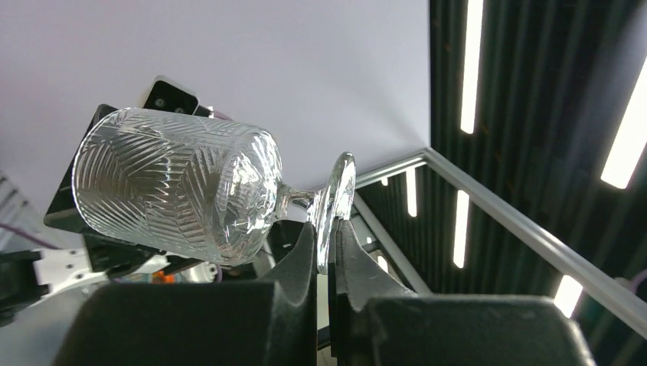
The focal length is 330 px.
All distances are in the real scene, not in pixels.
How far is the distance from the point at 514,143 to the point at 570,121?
16.21 inches

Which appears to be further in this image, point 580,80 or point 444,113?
point 444,113

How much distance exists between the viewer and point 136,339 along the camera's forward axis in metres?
0.031

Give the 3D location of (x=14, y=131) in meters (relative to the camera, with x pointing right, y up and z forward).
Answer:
(-0.568, 0.095, 0.613)

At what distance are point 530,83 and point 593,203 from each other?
734mm

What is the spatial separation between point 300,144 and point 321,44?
9.10 inches

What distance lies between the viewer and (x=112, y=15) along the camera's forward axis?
57.1cm

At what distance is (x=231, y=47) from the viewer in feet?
2.121

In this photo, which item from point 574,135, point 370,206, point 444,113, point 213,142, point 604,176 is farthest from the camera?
point 370,206

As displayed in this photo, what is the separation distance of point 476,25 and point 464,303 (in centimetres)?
234.3

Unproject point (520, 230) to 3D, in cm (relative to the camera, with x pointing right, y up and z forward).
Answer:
(38.5, -9.4, 63.6)

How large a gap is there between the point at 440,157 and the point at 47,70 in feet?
2.821

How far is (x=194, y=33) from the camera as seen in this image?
2.025ft

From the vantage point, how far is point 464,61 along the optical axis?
2.191 m

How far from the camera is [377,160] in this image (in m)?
0.896

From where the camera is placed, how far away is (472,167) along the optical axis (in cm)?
255.0

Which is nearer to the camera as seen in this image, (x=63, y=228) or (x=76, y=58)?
(x=63, y=228)

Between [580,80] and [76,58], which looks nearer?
[76,58]

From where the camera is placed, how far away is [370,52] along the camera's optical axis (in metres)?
0.734

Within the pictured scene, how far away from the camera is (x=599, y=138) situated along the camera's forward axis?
5.230 feet

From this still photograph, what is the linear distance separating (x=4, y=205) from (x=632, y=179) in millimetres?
2248

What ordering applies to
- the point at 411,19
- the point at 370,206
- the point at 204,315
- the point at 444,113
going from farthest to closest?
the point at 370,206
the point at 444,113
the point at 411,19
the point at 204,315

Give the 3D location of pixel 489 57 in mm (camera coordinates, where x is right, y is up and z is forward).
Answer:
(1028, 774, 2012)
